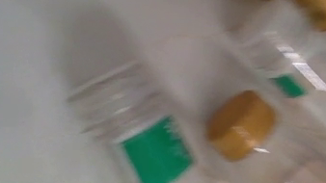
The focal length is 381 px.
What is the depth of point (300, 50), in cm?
21.0
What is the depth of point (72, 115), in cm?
19.7
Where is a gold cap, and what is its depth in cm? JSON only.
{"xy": [240, 125], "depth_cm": 19.6}
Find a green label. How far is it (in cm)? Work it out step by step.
Location: (159, 154)
Opposite edges: (144, 129), (172, 181)
Span in the image = √((172 − 144)² + (181 − 129)²) = 59 px
Actual span ≈ 2.7 cm
Distance = focal length × actual span ÷ span in the image = 381 × 2.7 ÷ 59 = 17.4 cm
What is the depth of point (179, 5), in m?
0.228
